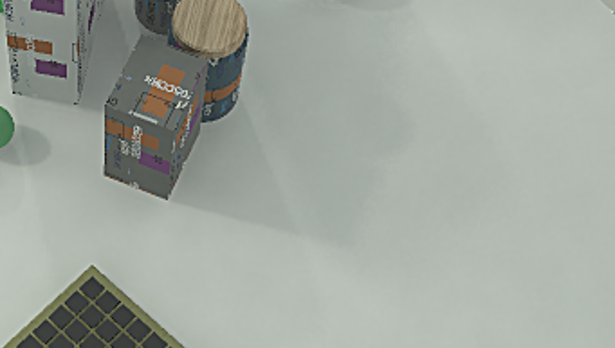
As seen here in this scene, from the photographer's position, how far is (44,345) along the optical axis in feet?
3.858

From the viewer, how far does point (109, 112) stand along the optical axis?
1.171 m

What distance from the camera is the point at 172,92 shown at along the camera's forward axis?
117.7cm

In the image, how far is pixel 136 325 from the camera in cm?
119.3
